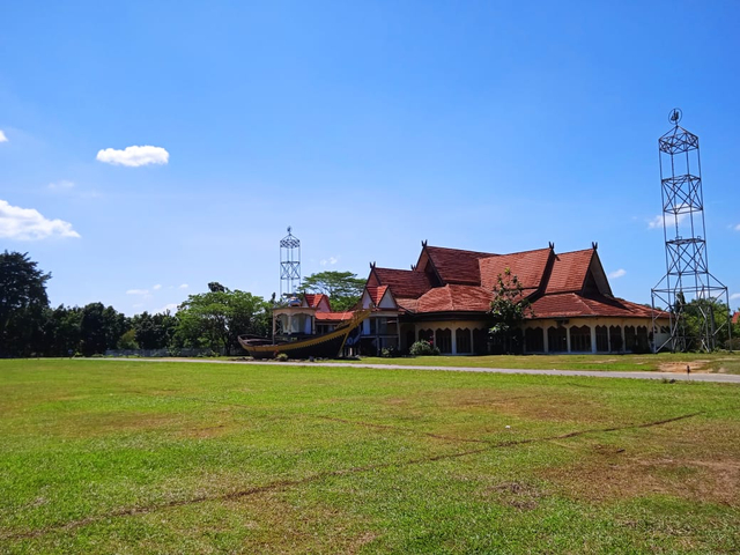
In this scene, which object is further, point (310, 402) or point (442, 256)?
point (442, 256)

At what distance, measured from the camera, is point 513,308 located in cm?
4194

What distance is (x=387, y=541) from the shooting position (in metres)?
4.74

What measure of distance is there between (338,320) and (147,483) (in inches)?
1876

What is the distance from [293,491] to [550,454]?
11.3ft

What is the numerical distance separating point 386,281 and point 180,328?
24838 millimetres

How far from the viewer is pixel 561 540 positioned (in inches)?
187

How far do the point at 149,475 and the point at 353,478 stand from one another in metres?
2.31

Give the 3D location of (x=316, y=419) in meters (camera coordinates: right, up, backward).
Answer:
(-0.98, -2.57, -10.91)

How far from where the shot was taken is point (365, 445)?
8258 millimetres

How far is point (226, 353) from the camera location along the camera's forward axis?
206 ft

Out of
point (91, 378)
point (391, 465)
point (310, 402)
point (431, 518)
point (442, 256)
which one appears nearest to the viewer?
point (431, 518)

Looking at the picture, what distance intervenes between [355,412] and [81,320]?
232 ft

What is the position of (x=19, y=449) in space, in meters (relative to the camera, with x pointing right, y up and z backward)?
(-4.92, -2.41, -8.43)

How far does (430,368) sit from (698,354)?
49.9 ft

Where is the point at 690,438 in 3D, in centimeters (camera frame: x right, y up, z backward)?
(463, -233, -867)

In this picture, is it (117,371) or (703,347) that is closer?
(117,371)

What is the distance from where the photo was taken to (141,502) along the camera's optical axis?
18.9ft

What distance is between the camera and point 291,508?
5535 millimetres

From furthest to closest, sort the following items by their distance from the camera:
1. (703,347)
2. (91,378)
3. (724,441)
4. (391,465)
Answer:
(703,347) > (91,378) > (724,441) > (391,465)

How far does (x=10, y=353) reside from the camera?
2862 inches

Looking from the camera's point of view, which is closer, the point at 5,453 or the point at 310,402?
the point at 5,453

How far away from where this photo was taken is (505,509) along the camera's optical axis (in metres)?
5.47
